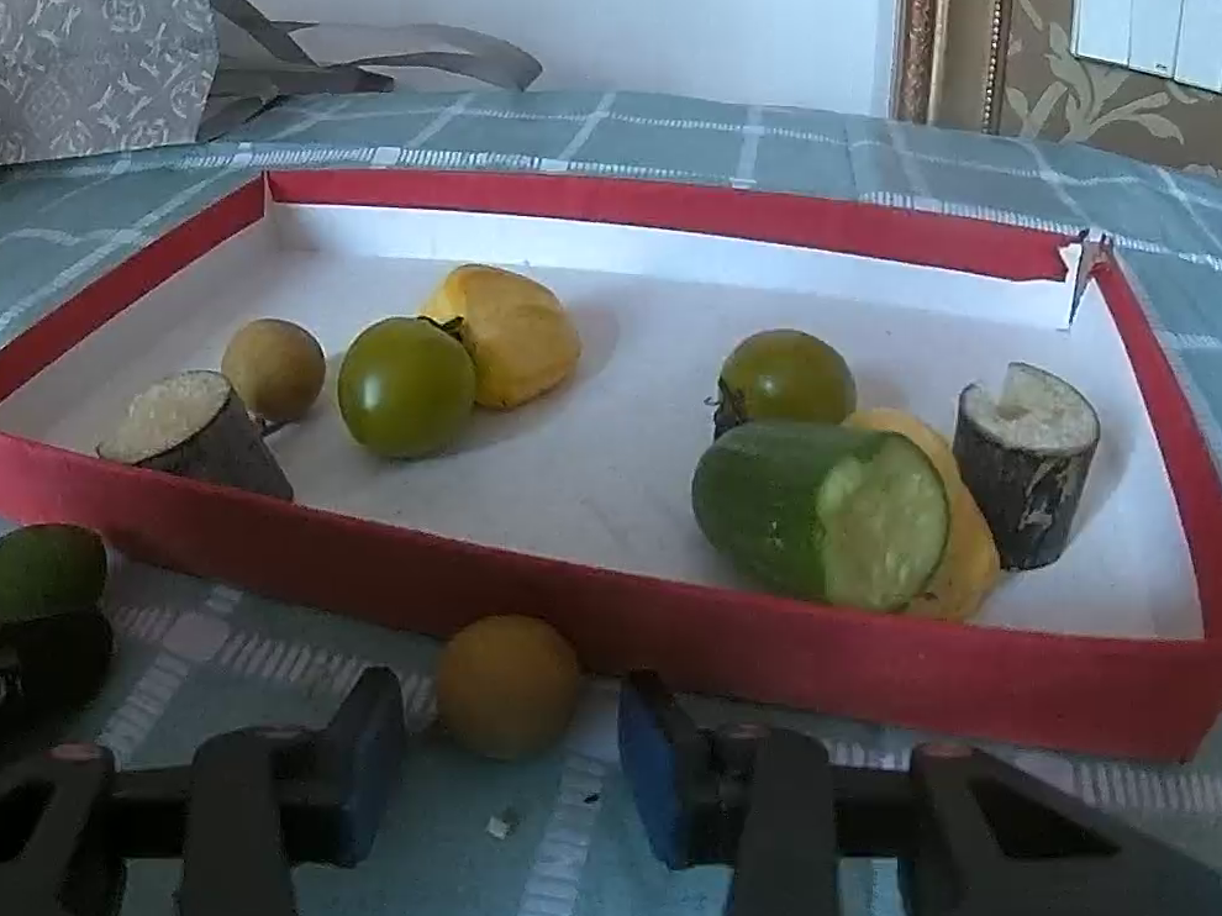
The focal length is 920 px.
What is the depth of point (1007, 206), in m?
0.399
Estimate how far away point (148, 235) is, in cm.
40.5
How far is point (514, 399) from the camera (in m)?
0.251
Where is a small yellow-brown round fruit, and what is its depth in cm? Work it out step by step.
Position in the image: (510, 685)
Edges: (435, 688), (585, 688)
Size in pixels = 585 - 435 = 150 px
True size ≈ 2.6 cm
Depth = focal length * true size / size in pixels = 920 * 2.6 / 150 = 15.9 cm
